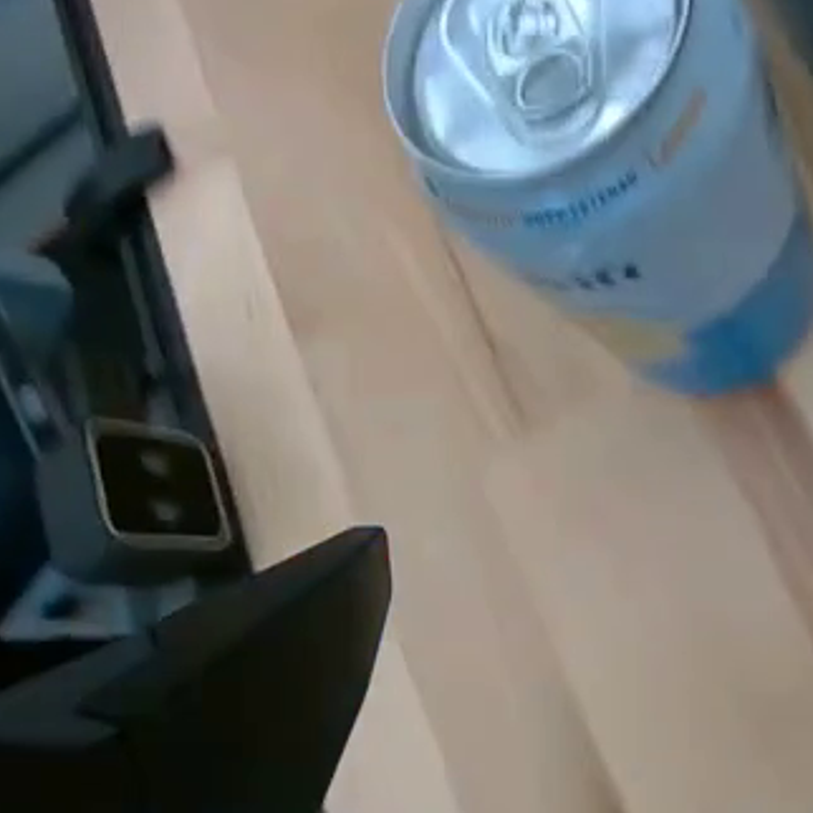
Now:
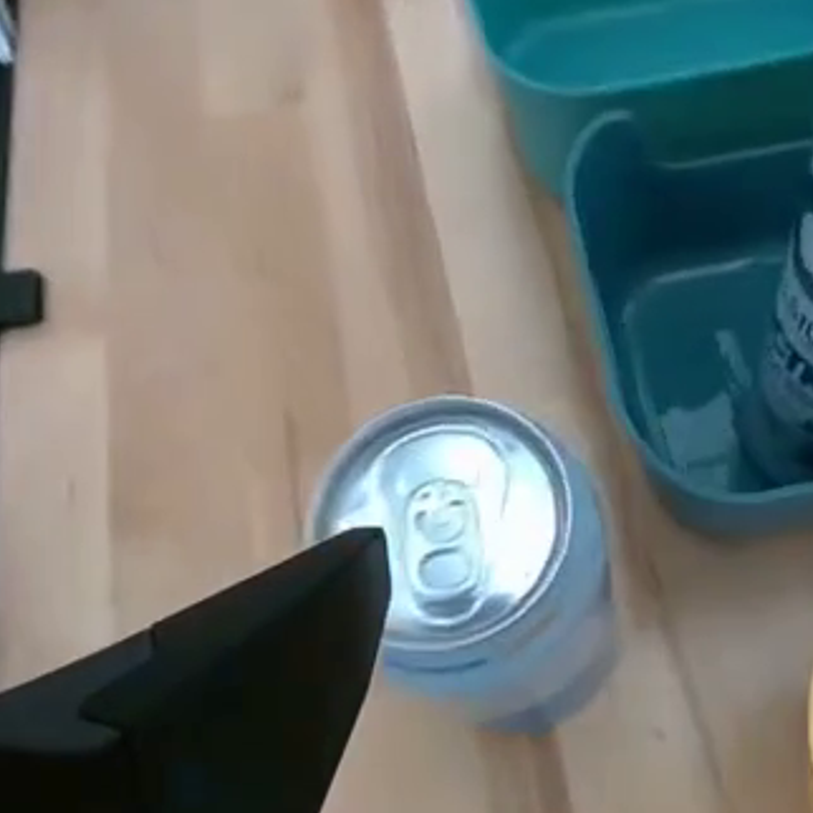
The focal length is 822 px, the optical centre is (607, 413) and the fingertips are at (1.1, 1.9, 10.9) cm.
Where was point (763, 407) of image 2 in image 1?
out of view
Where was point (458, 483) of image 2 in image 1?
out of view
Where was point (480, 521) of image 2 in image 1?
[575, 14]
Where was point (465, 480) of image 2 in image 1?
out of view
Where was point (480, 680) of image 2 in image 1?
[634, 217]
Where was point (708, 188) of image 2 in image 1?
out of view
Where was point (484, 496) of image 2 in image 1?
out of view
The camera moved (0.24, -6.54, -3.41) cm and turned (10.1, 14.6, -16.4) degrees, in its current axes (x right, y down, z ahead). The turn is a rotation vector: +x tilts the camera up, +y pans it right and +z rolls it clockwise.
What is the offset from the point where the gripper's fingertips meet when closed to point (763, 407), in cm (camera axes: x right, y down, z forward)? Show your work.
Same point in image 1: out of view, so can't triangulate
Estimated depth ~ 26.2 cm
Right of the camera = (x - centre x) * depth / focal length = (763 - 607) * 26.2 / 822 = 5.0 cm
Down from the camera = (y - centre y) * depth / focal length = (407 - 413) * 26.2 / 822 = -0.2 cm
From the fingertips = (right, down, depth) - fingertips = (5.0, -0.2, 26.2) - (1.1, 1.9, 10.9) = (3.9, -2.1, 15.3) cm
Between the fingers? no
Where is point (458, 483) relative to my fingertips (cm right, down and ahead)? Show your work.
Same point in image 1: out of view, so can't triangulate
Estimated depth ~ 17.2 cm
Right of the camera = (x - centre x) * depth / focal length = (458 - 607) * 17.2 / 822 = -3.1 cm
Down from the camera = (y - centre y) * depth / focal length = (483 - 413) * 17.2 / 822 = 1.5 cm
From the fingertips = (right, down, depth) - fingertips = (-3.1, 1.5, 17.2) - (1.1, 1.9, 10.9) = (-4.2, -0.4, 6.3) cm
Between the fingers? no
